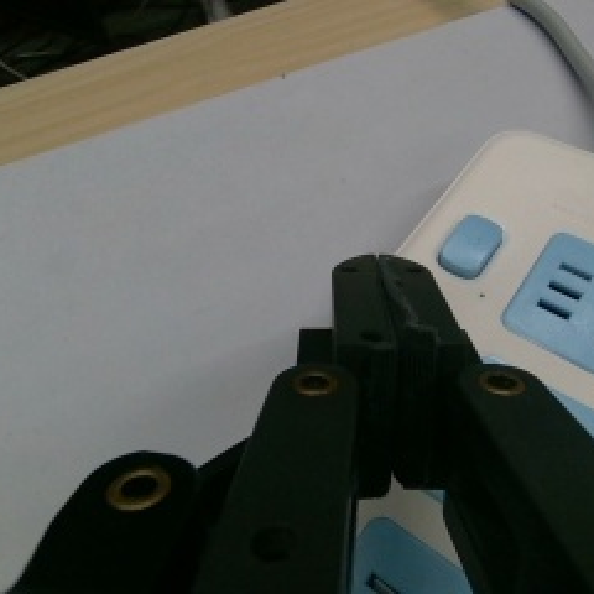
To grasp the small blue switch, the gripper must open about twelve millimetres.
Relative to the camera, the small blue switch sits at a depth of one hundred thirty-five millimetres.
